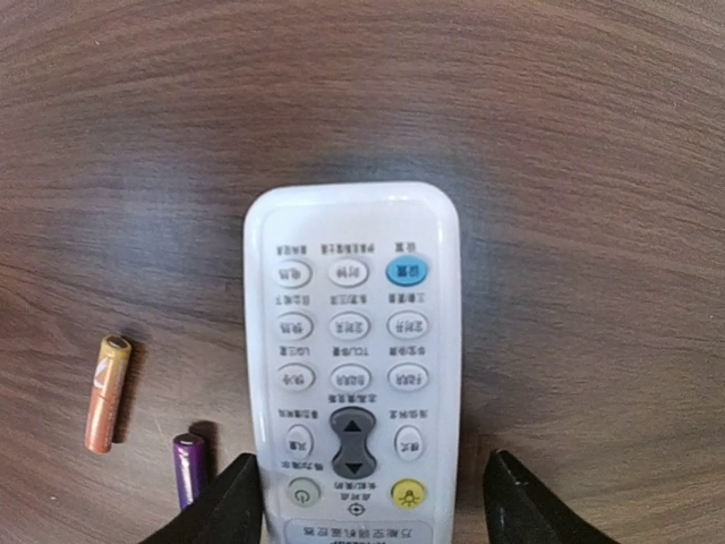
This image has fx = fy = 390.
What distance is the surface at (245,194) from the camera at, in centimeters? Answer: 10.7 centimeters
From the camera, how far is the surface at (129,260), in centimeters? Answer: 10.9 centimeters
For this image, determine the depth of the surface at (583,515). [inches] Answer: 3.9 inches
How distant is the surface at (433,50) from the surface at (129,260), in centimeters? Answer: 11.7 centimeters
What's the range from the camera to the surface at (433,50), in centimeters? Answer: 10.5 centimeters
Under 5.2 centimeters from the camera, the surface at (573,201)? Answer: No
